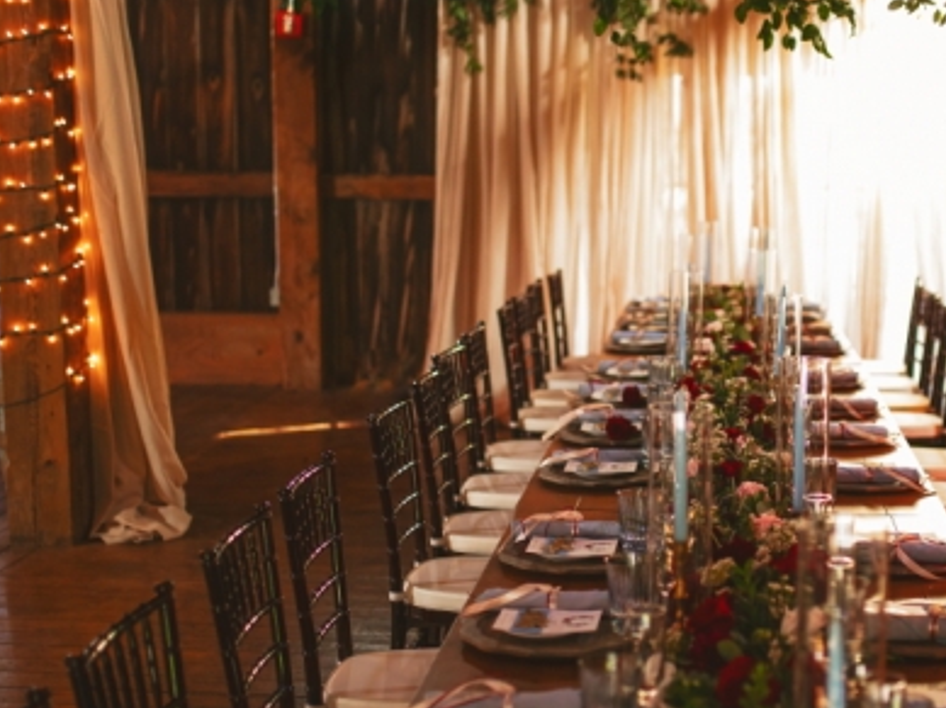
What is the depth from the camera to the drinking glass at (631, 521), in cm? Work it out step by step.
Edge pixels: (632, 487), (635, 554)
Actual size across the view ≈ 10.8 cm
Apparent size = √((635 - 632)² + (554 - 487)²) = 67 px
Focal length ≈ 1730 px
Distance from the camera = focal length · actual size / apparent size = 1730 · 10.8 / 67 = 278.9 cm
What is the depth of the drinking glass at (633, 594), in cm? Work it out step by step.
Edge pixels: (630, 549), (638, 642)
Actual size across the view ≈ 12.7 cm
Apparent size = √((638 - 630)² + (642 - 549)²) = 93 px
Distance from the camera = focal length · actual size / apparent size = 1730 · 12.7 / 93 = 236.2 cm
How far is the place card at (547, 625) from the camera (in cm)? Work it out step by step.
Edge pixels: (492, 623), (600, 623)
Actual size across the view ≈ 16.6 cm
Apparent size = 600 - 492 = 108 px
Distance from the camera = focal length · actual size / apparent size = 1730 · 16.6 / 108 = 265.9 cm
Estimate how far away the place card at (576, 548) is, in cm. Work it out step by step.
Edge pixels: (524, 548), (616, 550)
Actual size across the view ≈ 16.7 cm
Apparent size = √((616 - 524)² + (550 - 548)²) = 92 px
Distance from the camera = focal length · actual size / apparent size = 1730 · 16.7 / 92 = 314.0 cm
